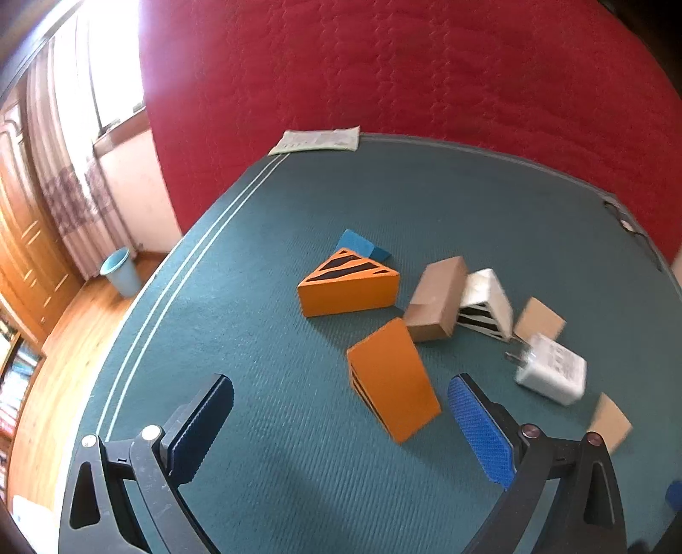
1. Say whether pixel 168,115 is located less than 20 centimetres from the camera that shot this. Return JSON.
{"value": false}
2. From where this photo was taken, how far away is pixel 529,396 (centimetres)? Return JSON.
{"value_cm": 12}
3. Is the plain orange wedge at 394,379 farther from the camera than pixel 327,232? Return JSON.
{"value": false}
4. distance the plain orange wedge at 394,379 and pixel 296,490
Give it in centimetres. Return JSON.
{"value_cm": 7}
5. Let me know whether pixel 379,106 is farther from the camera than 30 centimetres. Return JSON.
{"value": true}
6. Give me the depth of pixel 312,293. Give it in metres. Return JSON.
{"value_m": 0.15}
